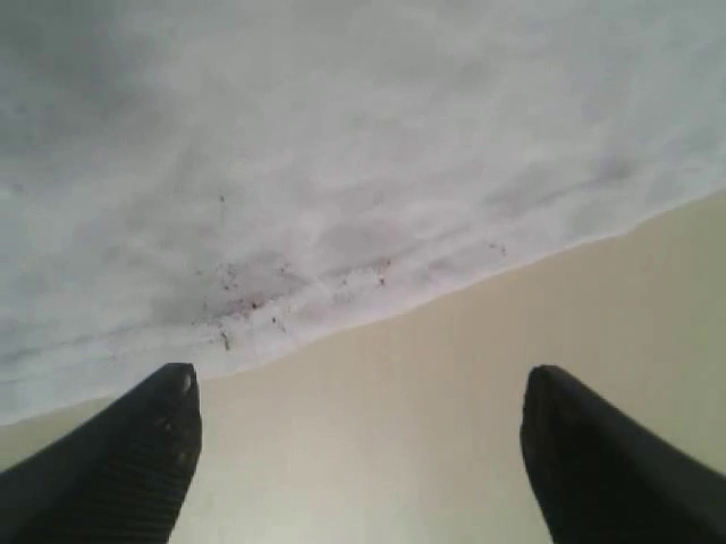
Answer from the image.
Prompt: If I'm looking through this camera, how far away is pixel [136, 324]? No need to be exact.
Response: 16 centimeters.

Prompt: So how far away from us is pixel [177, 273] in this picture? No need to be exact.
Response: 16 centimeters.

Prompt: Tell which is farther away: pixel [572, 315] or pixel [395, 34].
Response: Pixel [572, 315].

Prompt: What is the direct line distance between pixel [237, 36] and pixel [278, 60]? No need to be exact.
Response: 1 centimeter.

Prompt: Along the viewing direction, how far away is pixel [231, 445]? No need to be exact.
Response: 19 centimeters.

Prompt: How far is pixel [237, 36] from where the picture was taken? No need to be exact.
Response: 14 centimeters.

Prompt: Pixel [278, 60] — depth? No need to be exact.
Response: 15 centimeters.

